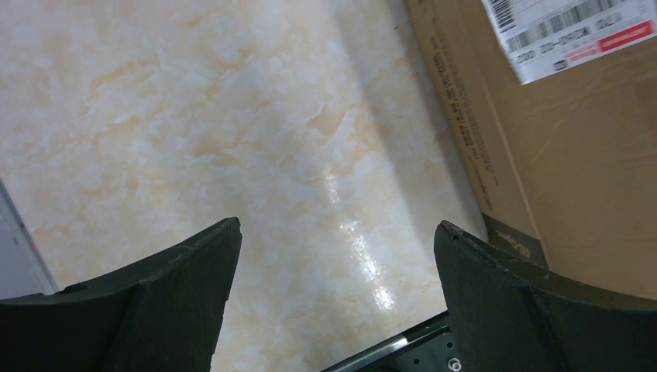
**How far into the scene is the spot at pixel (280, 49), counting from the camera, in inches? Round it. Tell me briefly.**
Its depth is about 14 in.

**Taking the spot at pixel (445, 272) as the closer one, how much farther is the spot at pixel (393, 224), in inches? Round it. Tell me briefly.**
About 9 in further away.

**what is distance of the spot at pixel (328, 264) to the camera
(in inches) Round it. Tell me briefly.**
14 in or so.

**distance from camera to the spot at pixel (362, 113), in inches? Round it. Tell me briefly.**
Estimated at 14 in.

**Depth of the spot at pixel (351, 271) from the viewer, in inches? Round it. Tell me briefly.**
14 in from the camera.

